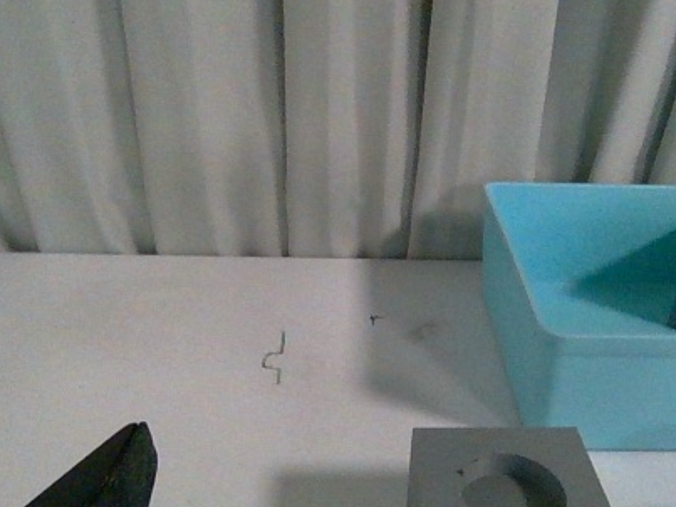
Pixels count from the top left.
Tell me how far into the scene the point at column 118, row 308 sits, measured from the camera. Approx. 59.8 cm
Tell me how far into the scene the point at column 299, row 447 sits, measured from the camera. Approx. 45.2 cm
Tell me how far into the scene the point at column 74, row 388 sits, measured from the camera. Approx. 50.7 cm
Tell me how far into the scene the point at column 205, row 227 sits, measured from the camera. Approx. 66.2 cm
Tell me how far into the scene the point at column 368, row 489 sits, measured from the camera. Approx. 41.8 cm
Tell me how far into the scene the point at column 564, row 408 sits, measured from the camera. Approx. 42.0 cm
